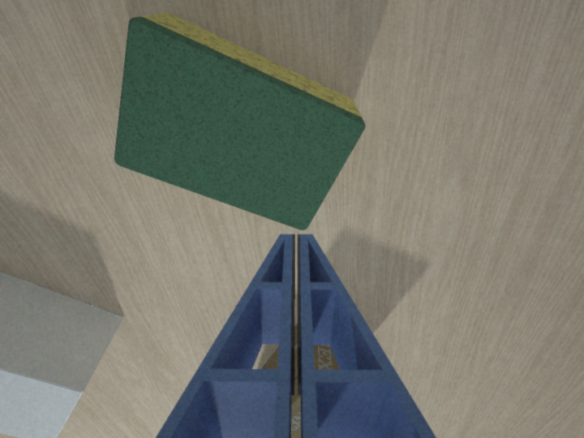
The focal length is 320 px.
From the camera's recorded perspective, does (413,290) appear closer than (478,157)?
No

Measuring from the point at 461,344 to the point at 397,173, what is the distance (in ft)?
0.555

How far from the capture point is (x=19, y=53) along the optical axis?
13.5cm

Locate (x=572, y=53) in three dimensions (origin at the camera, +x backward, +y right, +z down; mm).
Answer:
(-131, 116, -68)

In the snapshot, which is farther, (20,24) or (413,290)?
(413,290)

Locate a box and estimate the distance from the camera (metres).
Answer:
[46,355], 0.195 metres

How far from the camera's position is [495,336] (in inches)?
9.57

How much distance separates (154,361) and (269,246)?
169mm

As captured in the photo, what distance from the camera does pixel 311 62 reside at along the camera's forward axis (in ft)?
0.443

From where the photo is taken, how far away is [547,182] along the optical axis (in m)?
0.166

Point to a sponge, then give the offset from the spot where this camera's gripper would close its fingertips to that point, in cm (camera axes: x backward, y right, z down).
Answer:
[229, 122], offset (-3.1, -2.4, -4.7)

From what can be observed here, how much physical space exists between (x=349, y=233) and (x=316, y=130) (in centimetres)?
8.5

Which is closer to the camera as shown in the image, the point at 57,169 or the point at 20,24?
the point at 20,24

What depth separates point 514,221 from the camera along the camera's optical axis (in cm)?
18.0

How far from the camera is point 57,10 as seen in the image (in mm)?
126

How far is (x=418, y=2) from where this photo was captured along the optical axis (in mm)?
122

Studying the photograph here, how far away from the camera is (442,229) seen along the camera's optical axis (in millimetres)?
185

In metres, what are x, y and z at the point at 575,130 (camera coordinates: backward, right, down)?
(-0.150, 0.134, -0.042)

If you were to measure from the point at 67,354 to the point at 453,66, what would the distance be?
26.8 centimetres
